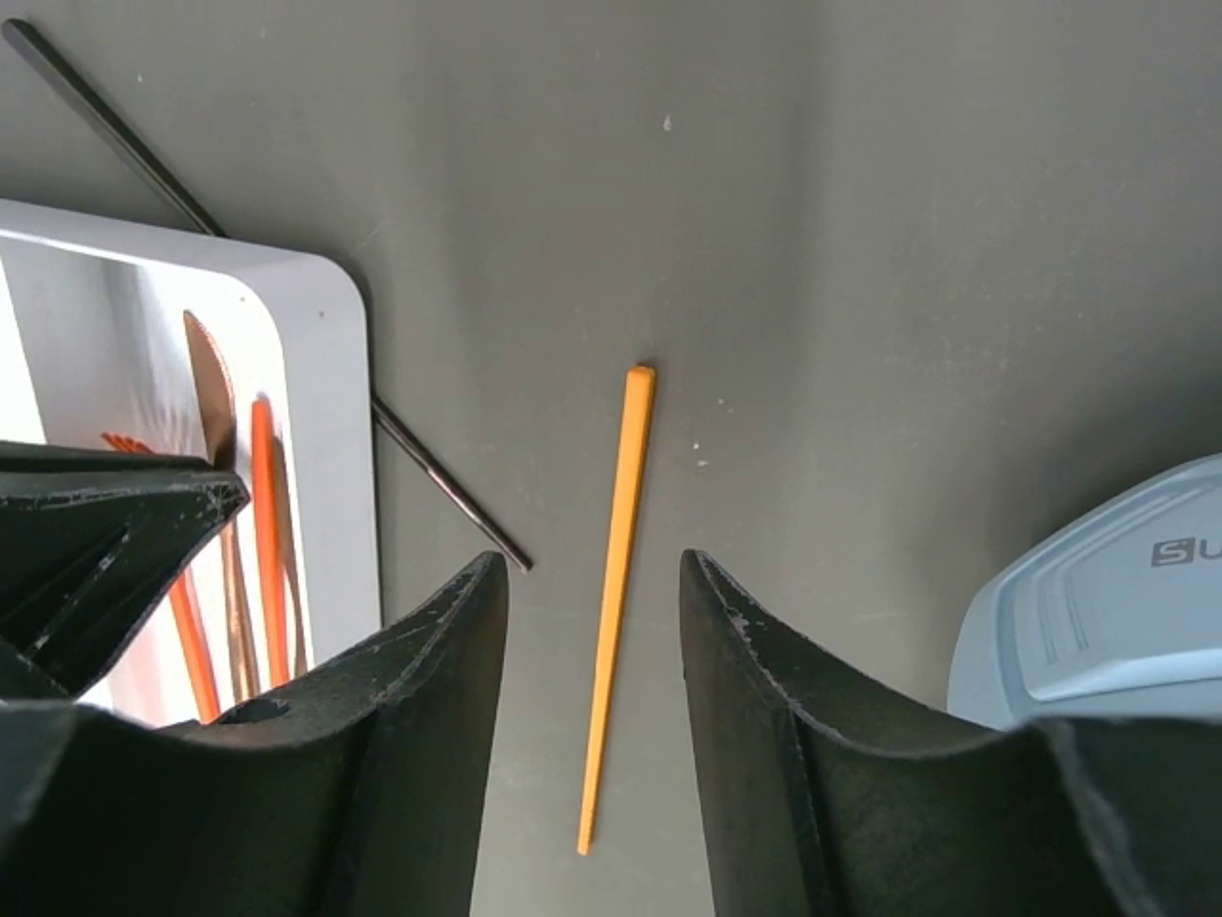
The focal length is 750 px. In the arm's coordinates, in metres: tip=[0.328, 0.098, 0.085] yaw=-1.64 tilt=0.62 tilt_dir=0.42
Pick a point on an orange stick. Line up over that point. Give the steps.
Orange stick: at (638, 396)
Where the gripper would land: (673, 459)
Gap right in the image ≈ -0.009 m
Gap up in the image ≈ 0.018 m
Image right, in the arm's axes = (cos(yaw), sin(yaw)) = (cos(-1.64), sin(-1.64)) = (-0.069, -0.998)
Image up, in the arm's axes = (-sin(yaw), cos(yaw)) = (0.998, -0.069)
Move = gap right × image right + gap up × image up = -0.009 × (-0.069, -0.998) + 0.018 × (0.998, -0.069) = (0.019, 0.008) m
Target = tip + move = (0.328, 0.098) + (0.019, 0.008) = (0.347, 0.106) m
Length of the move = √(0.019² + 0.008²) = 0.021 m
Lined up to begin with (within 0.02 m)? 0.021 ≥ 0.02, so no
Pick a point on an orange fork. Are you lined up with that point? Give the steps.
Orange fork: at (201, 677)
Where the gripper would land: (673, 459)
Gap right in the image ≈ -0.193 m
Gap up in the image ≈ -0.118 m
Image right, in the arm's axes = (cos(yaw), sin(yaw)) = (cos(-1.64), sin(-1.64)) = (-0.069, -0.998)
Image up, in the arm's axes = (-sin(yaw), cos(yaw)) = (0.998, -0.069)
Move = gap right × image right + gap up × image up = -0.193 × (-0.069, -0.998) + (-0.118) × (0.998, -0.069) = (-0.104, 0.201) m
Target = tip + move = (0.328, 0.098) + (-0.104, 0.201) = (0.224, 0.299) m
Length of the move = √((-0.104)² + 0.201²) = 0.226 m
Lined up (within 0.02 m)? 0.226 ≥ 0.02, so no
